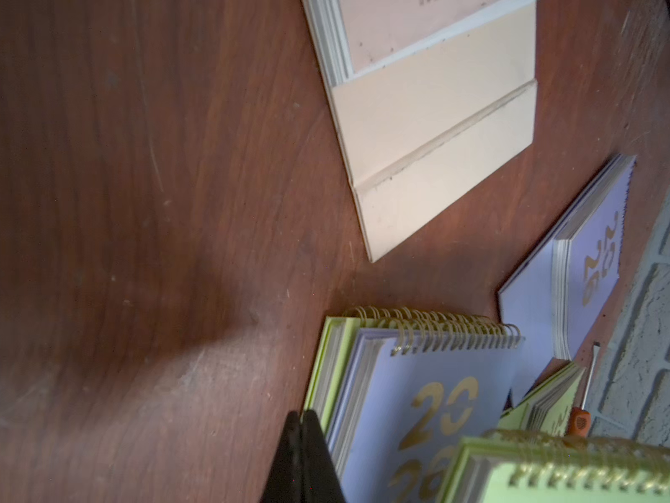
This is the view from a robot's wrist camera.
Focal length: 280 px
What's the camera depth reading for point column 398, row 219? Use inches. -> Approx. 5.8 inches
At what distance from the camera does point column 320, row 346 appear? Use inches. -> Approx. 5.4 inches
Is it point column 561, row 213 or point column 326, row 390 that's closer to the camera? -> Point column 326, row 390
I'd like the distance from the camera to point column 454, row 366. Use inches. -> Approx. 6.5 inches
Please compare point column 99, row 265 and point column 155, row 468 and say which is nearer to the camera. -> Point column 99, row 265
